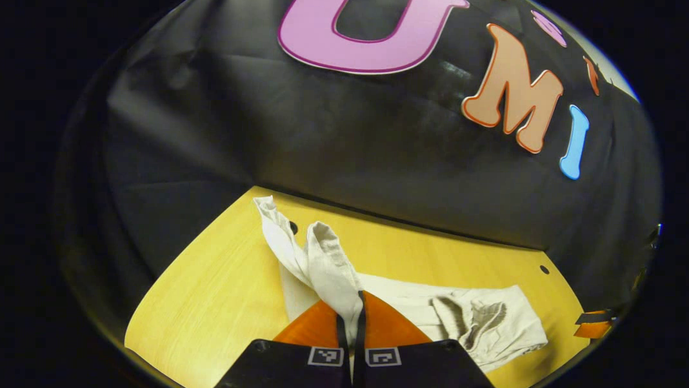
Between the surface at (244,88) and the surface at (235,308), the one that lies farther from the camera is the surface at (244,88).
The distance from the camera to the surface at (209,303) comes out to 0.197 metres.
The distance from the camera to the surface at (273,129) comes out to 0.364 metres.
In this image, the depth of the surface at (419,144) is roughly 0.378 metres.
